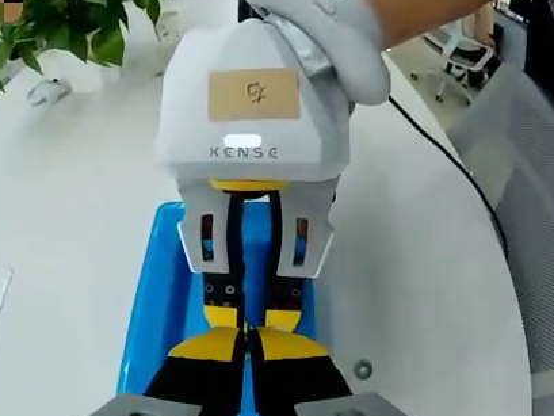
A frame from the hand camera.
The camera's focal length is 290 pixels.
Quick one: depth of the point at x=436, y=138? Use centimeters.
Somewhere near 37.0 cm.
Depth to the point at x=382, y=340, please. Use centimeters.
Around 21.0 cm.
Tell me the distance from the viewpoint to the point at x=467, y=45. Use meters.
About 1.415 m from the camera.
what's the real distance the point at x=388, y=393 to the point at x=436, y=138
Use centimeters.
approx 34.3 cm
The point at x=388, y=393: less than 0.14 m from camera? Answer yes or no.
no
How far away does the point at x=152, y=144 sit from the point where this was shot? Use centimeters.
35.0 cm, roughly.
